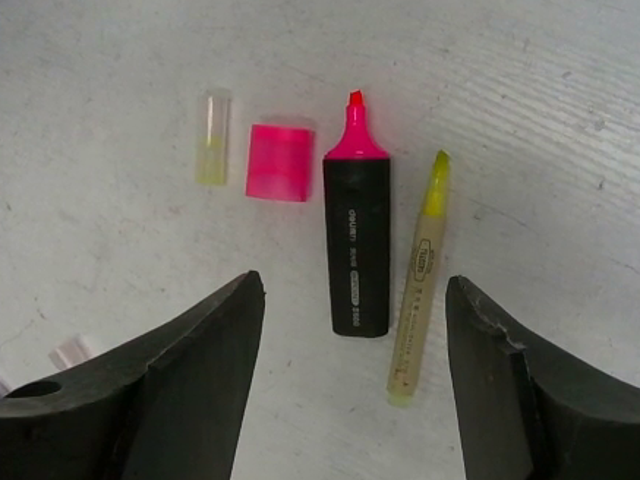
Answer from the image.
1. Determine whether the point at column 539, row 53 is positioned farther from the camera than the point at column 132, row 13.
No
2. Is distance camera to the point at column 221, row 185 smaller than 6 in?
No
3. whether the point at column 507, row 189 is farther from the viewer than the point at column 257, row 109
No
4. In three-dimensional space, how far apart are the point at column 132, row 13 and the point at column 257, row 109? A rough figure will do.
3 in
